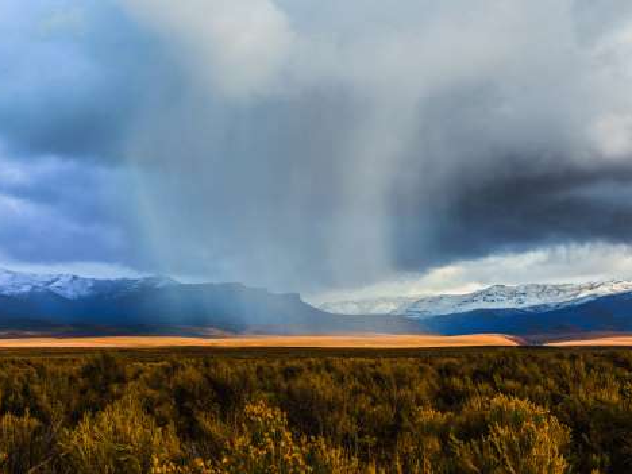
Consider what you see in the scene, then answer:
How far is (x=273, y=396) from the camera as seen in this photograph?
10049 mm

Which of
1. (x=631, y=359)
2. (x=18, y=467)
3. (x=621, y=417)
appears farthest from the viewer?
(x=631, y=359)

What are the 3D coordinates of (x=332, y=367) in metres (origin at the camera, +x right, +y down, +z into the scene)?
(0.51, 4.16, 16.83)

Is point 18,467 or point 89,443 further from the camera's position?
point 18,467

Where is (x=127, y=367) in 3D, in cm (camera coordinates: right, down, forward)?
(-571, 399, 1569)

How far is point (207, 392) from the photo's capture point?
39.3 feet

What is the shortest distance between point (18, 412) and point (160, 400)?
2.74 metres

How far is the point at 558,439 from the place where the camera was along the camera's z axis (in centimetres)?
594

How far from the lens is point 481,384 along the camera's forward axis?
41.8 feet

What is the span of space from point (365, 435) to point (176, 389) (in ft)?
18.7

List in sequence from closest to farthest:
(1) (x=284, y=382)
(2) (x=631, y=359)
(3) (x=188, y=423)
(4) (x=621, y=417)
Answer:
1. (4) (x=621, y=417)
2. (3) (x=188, y=423)
3. (1) (x=284, y=382)
4. (2) (x=631, y=359)

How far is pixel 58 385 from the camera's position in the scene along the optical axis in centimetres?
1263

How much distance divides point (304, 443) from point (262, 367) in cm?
1262

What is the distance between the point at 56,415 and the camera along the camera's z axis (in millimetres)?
9711

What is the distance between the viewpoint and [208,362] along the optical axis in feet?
52.7

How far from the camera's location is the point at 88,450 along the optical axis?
5215 mm

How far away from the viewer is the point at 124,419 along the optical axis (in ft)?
21.0

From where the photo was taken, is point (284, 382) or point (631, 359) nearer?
point (284, 382)

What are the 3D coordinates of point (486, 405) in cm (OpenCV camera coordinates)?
(232, 232, 744)

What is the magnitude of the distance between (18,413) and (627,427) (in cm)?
1036

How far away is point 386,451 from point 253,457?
3.54 metres

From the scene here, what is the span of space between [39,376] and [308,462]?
12.8m

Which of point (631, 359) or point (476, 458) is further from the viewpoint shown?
point (631, 359)
